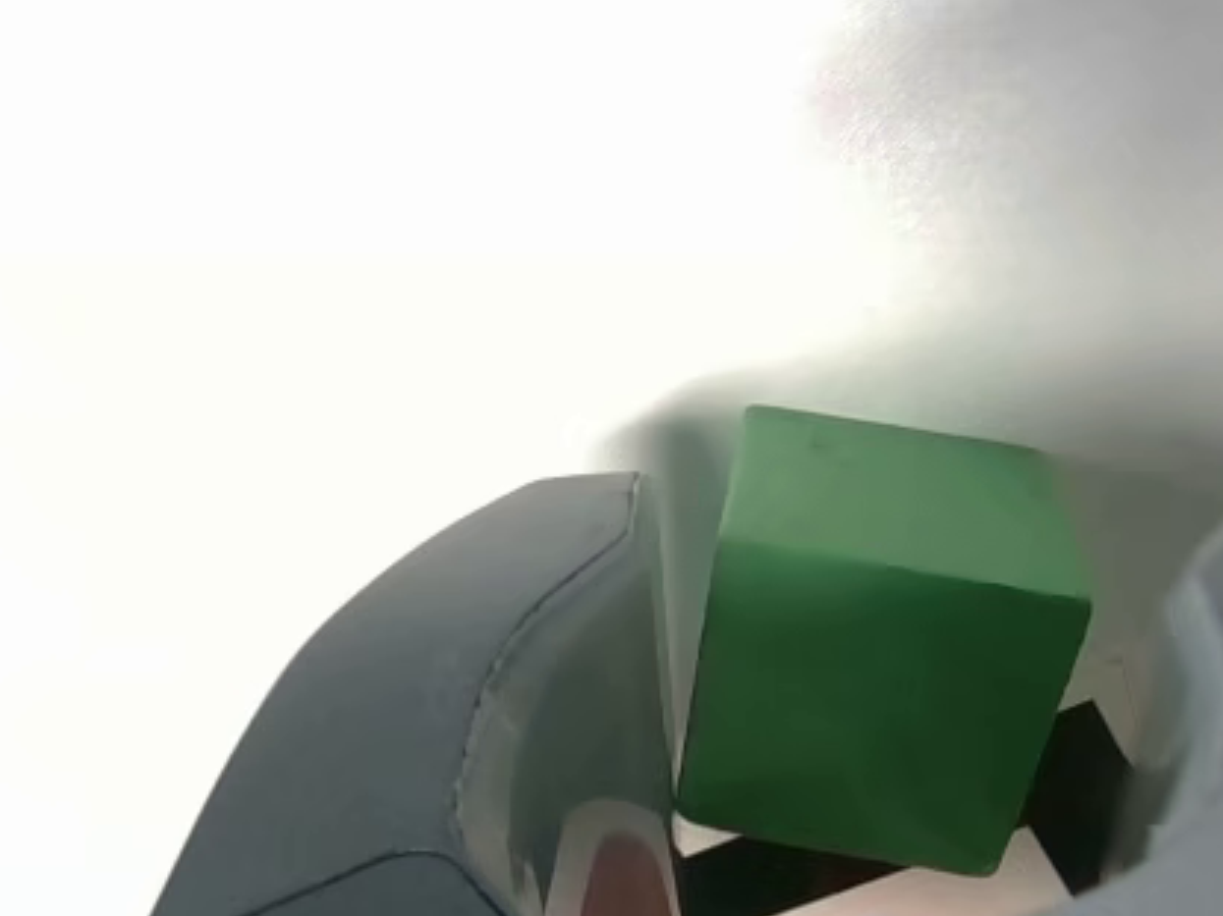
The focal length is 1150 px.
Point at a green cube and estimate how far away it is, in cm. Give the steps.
Position in the image: (882, 631)
Endpoints: (705, 614), (1072, 675)
Apparent size = √((1072 − 705)² + (675 − 614)²) = 372 px
Physical size ≈ 3.8 cm
Depth = focal length × physical size / apparent size = 1150 × 3.8 / 372 = 11.7 cm
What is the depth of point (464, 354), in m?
0.159
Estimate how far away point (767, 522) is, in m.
0.121
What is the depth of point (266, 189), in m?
0.151
